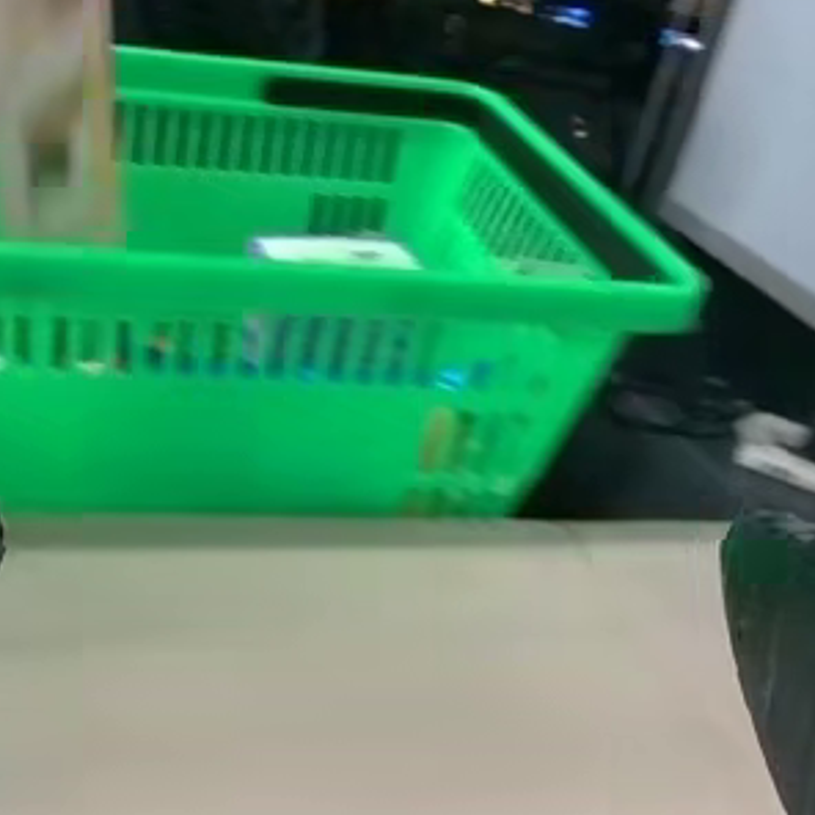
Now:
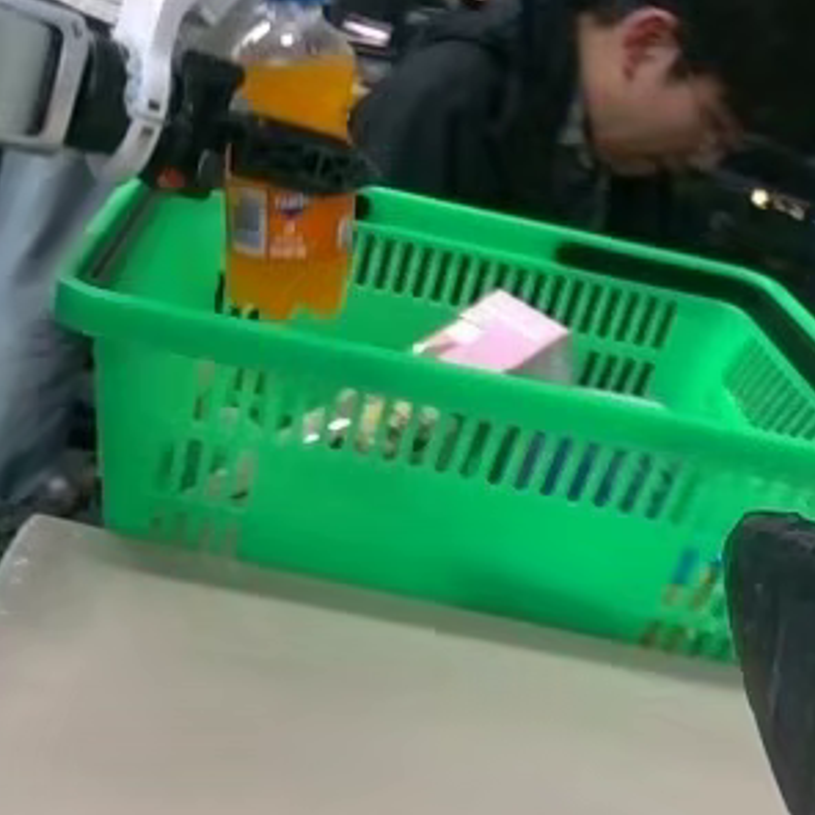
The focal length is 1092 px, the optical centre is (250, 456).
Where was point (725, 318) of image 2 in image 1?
[451, 139]
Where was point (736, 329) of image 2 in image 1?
[462, 150]
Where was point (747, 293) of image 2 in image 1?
[469, 110]
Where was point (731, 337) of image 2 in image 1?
[458, 160]
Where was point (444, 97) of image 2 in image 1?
out of view
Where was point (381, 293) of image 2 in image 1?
hidden
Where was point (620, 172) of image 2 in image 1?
out of view
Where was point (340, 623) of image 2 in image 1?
[68, 565]
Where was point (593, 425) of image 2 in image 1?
[310, 294]
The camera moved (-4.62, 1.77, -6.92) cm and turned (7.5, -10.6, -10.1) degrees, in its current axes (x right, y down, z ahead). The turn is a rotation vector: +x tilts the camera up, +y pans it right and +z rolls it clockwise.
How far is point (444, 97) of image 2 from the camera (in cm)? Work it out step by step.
Same point in image 1: out of view, so can't triangulate
Depth ≈ 102.4 cm
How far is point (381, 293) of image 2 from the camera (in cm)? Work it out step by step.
Same point in image 1: hidden, so can't triangulate
Depth ≈ 75.3 cm
